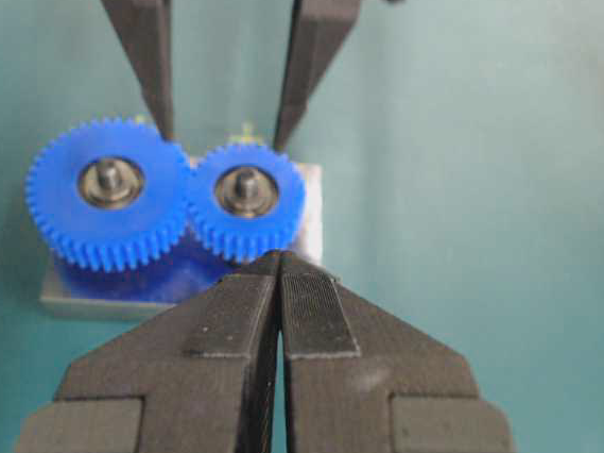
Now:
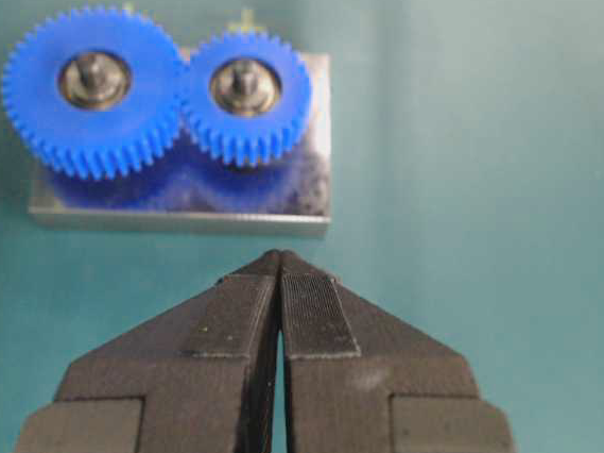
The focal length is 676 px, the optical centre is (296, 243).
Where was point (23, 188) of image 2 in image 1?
[36, 280]
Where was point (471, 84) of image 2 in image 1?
[452, 195]
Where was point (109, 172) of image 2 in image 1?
[119, 265]
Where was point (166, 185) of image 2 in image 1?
[169, 279]
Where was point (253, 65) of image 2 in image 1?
[253, 172]
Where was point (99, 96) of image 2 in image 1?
[114, 196]
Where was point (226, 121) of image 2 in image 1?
[228, 221]
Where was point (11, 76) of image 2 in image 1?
[35, 177]
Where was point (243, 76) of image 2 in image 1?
[244, 181]
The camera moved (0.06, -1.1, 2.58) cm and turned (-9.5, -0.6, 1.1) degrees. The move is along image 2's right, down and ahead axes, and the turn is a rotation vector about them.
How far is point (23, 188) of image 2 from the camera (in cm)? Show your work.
Same point in image 1: (36, 280)
Lens distortion: small
Without the rotation = (36, 280) rotated by (9.5, 0.6, -1.1) degrees = (43, 173)
Parallax in x = 43 − 23 = 20 px
Pixels from centre = 43 − 296 = -253 px
Depth = (focal length × move right − pixels from centre × move ahead) / parallax = (676 × 0.06 − (-253) × 2.58) / 20 = (40.56 − (-652.74)) / 20 = 693.3 / 20 = 34.7 cm
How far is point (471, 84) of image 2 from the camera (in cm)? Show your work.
Same point in image 1: (452, 195)
Lens distortion: small
Without the rotation = (452, 195) rotated by (9.5, 0.6, -1.1) degrees = (462, 76)
Parallax in x = 462 − 471 = -9 px, too small to triangulate
Depth by eye ≈ 39.3 cm
